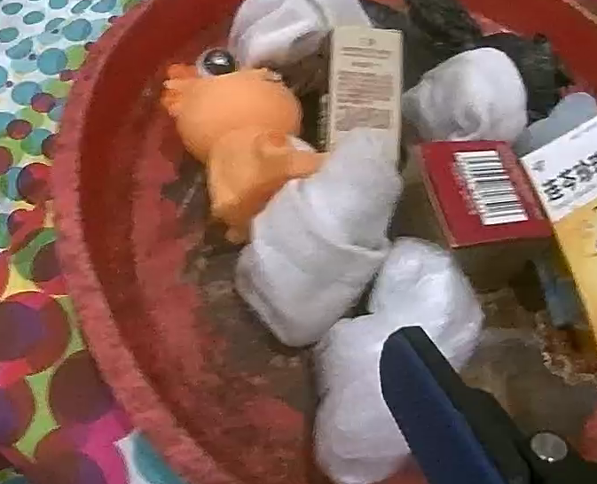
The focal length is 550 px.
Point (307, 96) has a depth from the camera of 269 millimetres.
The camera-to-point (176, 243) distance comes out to 214 millimetres.
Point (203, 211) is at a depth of 223 millimetres.
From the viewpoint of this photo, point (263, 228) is 177 millimetres away.
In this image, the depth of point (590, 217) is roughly 191 millimetres.
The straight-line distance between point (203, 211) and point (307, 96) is 88 millimetres.
